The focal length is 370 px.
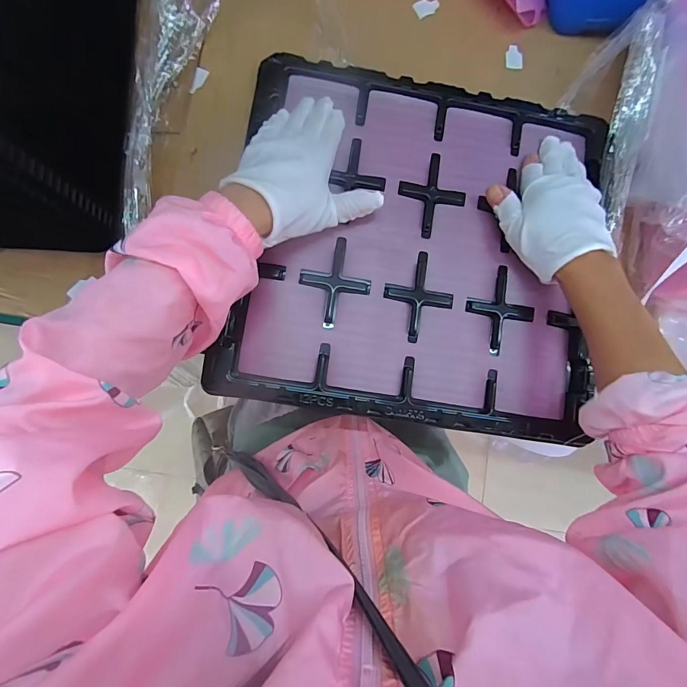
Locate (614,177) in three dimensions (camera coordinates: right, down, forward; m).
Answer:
(0.264, -0.163, 0.355)

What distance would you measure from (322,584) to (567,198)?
0.359 m

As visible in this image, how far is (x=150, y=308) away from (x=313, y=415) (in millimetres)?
302

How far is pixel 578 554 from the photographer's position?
218 mm

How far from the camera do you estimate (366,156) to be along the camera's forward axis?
1.202 ft

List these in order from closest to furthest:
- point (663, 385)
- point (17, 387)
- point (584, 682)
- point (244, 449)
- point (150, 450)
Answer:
point (584, 682) < point (17, 387) < point (663, 385) < point (244, 449) < point (150, 450)

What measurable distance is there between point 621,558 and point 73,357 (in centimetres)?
35.3

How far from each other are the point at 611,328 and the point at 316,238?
0.261m

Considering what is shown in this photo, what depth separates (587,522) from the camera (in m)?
0.276

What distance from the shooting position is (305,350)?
0.346m

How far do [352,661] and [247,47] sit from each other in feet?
1.668

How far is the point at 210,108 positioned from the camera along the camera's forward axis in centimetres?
36.3

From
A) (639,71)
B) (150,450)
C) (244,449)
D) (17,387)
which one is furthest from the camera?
(150,450)

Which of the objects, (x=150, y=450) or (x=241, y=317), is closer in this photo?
(x=241, y=317)

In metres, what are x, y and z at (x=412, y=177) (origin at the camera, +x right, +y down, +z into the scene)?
(0.069, -0.167, 0.365)

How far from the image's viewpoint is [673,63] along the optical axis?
32.6 cm

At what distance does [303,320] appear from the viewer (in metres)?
0.347

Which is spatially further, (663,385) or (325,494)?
(325,494)

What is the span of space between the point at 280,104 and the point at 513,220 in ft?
0.827

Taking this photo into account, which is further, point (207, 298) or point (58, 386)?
point (207, 298)

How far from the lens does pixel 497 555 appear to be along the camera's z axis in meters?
0.226

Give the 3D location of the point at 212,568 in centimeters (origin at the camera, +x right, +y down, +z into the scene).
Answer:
(-7.6, 13.0, 21.4)

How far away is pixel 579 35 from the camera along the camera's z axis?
0.400 meters
